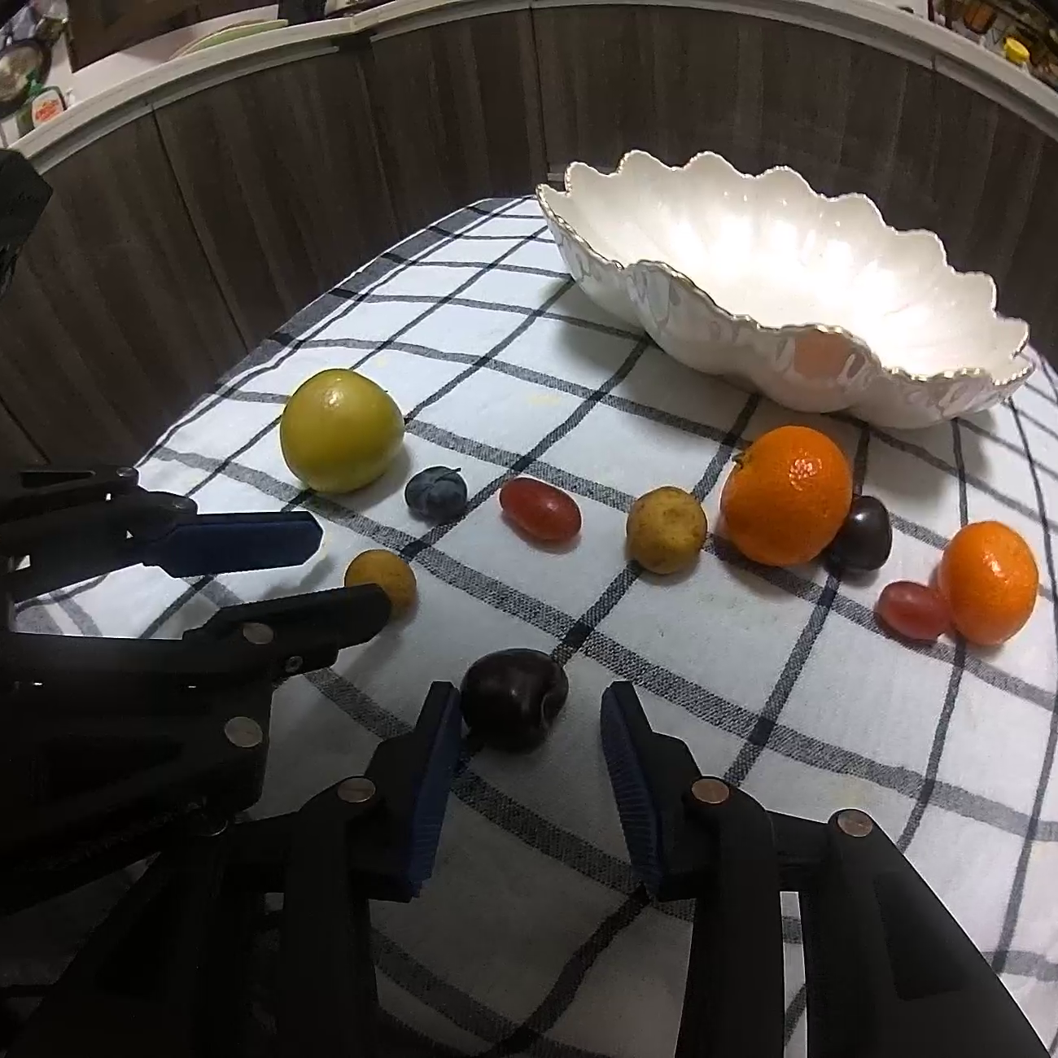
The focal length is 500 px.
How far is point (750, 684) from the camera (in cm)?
13.1
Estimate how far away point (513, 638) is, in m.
0.15
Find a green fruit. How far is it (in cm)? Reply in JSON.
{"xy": [342, 427], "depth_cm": 15.7}
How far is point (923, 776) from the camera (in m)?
0.10
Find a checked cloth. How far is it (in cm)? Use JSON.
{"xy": [496, 380], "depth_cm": 21.8}
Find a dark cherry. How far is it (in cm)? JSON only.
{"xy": [513, 692], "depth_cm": 11.6}
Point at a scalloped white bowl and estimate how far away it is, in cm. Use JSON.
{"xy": [771, 284], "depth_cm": 26.1}
